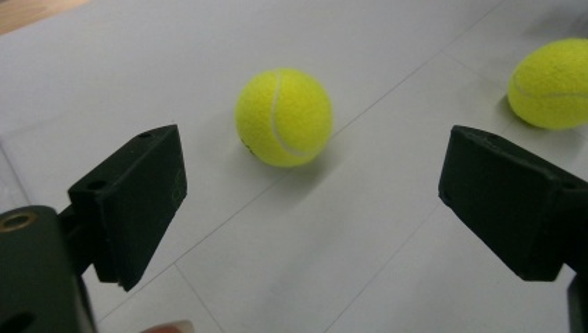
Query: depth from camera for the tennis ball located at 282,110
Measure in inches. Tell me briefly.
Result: The distance between the lens and the tennis ball located at 282,110 is 7.0 in.
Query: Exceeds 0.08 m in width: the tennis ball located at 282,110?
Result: No
